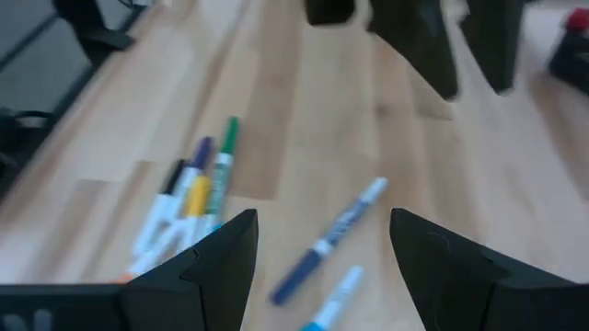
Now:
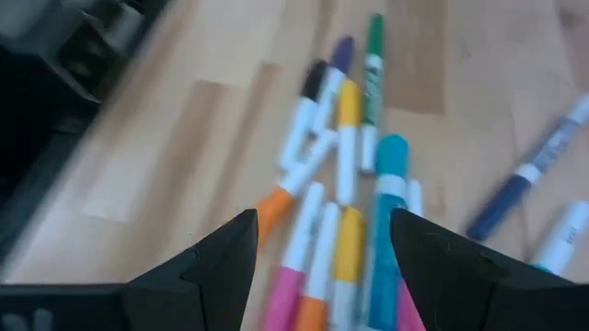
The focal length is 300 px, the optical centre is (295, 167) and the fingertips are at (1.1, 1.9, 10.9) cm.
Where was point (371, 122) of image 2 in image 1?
[212, 211]
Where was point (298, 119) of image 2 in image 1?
[155, 212]
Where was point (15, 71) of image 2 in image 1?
out of view
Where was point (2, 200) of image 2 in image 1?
out of view
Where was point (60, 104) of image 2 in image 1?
out of view
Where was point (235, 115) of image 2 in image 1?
[108, 209]
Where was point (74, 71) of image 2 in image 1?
out of view
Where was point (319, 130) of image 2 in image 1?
[171, 219]
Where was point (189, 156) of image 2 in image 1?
[63, 248]
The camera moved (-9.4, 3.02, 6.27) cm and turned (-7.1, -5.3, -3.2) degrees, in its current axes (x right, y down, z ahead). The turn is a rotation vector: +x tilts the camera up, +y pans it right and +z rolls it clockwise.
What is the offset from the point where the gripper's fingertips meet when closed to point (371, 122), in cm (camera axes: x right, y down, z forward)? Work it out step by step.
In image 1: (212, 211)
Lens distortion: small
Corrected for the turn = (212, 211) rotated by (7.1, 5.3, 3.2) degrees = (241, 169)
Shift in x = 241 - 371 = -130 px
Pixels from centre = 241 - 295 = -54 px
Depth = (focal length × move right - pixels from centre × move ahead) / shift = (300 × (-9.4) - (-54) × 6.27) / (-130) = (-2820 - (-338.58)) / (-130) = -2481.42 / (-130) = 19.1 cm
Right of the camera = (x - centre x) × depth / focal length = (371 - 295) × 19.1 / 300 = 4.8 cm
Down from the camera = (y - centre y) × depth / focal length = (122 - 167) × 19.1 / 300 = -2.9 cm
From the fingertips = (right, down, depth) - fingertips = (4.8, -2.9, 19.1) - (1.1, 1.9, 10.9) = (3.7, -4.8, 8.2) cm
Between the fingers? no
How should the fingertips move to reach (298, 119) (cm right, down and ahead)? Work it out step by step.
In image 1: (155, 212)
Lens distortion: small
Corrected for the turn = (155, 212) rotated by (7.1, 5.3, 3.2) degrees = (187, 167)
Shift in x = 187 - 298 = -111 px
Pixels from centre = 187 - 295 = -108 px
Depth = (focal length × move right - pixels from centre × move ahead) / shift = (300 × (-9.4) - (-108) × 6.27) / (-111) = (-2820 - (-677.16)) / (-111) = -2142.84 / (-111) = 19.3 cm
Right of the camera = (x - centre x) × depth / focal length = (298 - 295) × 19.3 / 300 = 0.2 cm
Down from the camera = (y - centre y) × depth / focal length = (119 - 167) × 19.3 / 300 = -3.1 cm
From the fingertips = (right, down, depth) - fingertips = (0.2, -3.1, 19.3) - (1.1, 1.9, 10.9) = (-0.9, -5.0, 8.4) cm
Between the fingers? no
